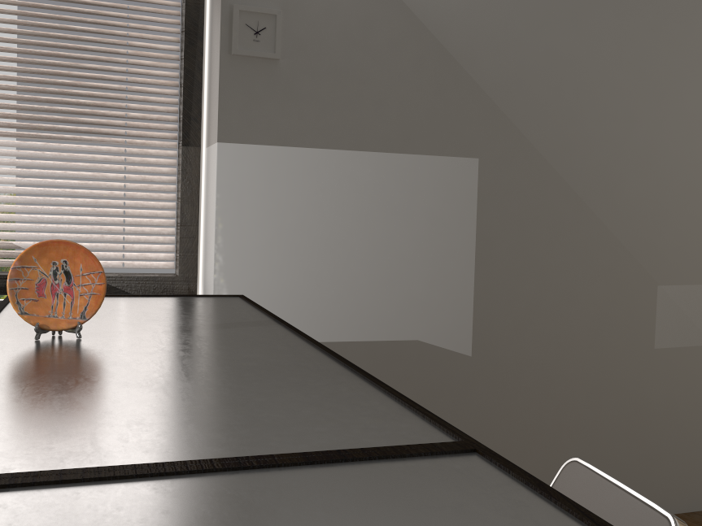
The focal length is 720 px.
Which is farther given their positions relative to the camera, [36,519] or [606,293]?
[606,293]

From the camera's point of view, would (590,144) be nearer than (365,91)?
No

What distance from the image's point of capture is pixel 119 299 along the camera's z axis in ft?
6.65

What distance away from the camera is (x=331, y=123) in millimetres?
2810

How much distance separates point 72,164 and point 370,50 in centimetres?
125

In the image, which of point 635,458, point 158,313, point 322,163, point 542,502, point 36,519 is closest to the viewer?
point 36,519

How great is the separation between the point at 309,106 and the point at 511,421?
1617 millimetres

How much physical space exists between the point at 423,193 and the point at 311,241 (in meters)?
0.51

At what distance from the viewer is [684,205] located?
3.41m

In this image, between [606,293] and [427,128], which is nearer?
[427,128]

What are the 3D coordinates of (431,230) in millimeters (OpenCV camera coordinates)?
(333, -135, 2989)

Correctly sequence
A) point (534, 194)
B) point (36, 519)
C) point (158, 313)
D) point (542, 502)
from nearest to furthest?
1. point (36, 519)
2. point (542, 502)
3. point (158, 313)
4. point (534, 194)

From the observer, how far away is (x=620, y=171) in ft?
10.8

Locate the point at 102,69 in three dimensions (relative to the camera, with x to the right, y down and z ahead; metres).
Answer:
(-0.97, -0.75, 2.80)

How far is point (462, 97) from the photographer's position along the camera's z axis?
9.81 ft

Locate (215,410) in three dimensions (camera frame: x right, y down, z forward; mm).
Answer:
(-179, 195, 952)

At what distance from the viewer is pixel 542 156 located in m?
3.14

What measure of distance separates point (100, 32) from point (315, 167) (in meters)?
0.98

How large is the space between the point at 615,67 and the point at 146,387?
9.28ft

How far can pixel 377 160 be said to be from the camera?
114 inches

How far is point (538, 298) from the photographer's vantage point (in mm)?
3186

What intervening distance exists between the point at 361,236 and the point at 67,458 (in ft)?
7.18

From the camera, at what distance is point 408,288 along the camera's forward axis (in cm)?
297
